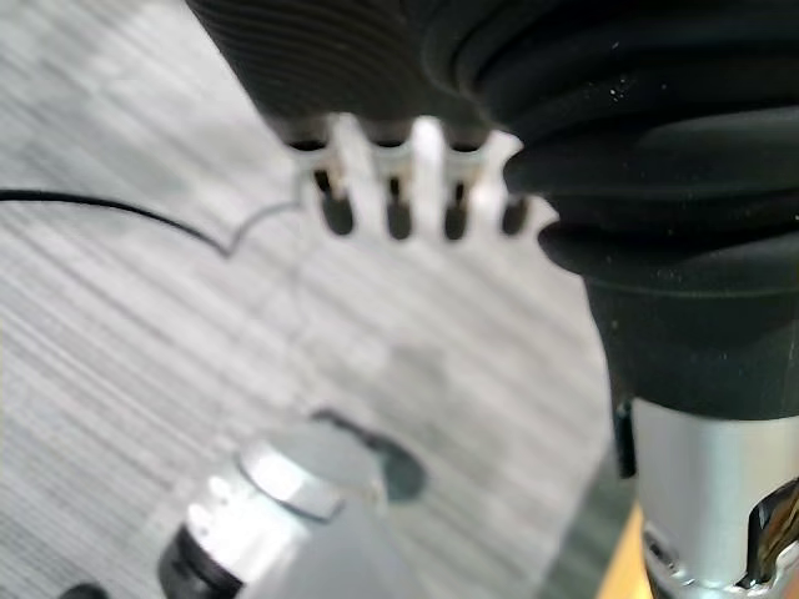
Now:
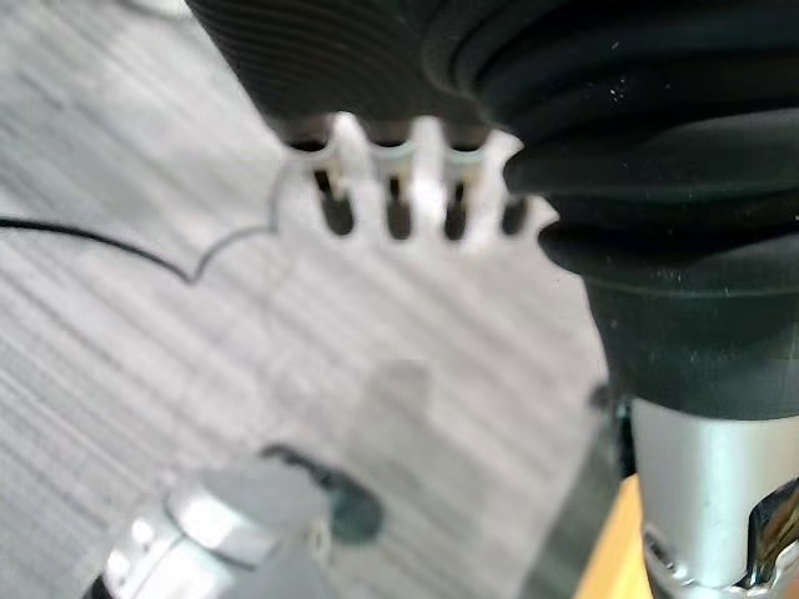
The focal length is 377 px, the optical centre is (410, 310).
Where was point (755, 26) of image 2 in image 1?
on the gripper
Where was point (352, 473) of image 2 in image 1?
[394, 437]
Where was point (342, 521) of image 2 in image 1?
[390, 480]
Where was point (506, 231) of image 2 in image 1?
on the gripper
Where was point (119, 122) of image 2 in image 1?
[145, 105]
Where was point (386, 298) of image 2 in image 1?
[415, 266]
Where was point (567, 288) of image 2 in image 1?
hidden
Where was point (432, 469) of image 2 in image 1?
[469, 429]
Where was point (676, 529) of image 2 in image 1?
on the gripper
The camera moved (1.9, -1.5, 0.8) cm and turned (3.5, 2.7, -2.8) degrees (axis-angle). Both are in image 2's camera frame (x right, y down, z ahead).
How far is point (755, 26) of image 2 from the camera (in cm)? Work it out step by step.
In image 1: it moves with the camera, so can't triangulate
Depth ≈ 4.5 cm
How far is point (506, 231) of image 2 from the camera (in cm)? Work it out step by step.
In image 1: it moves with the camera, so can't triangulate
Depth ≈ 16.9 cm
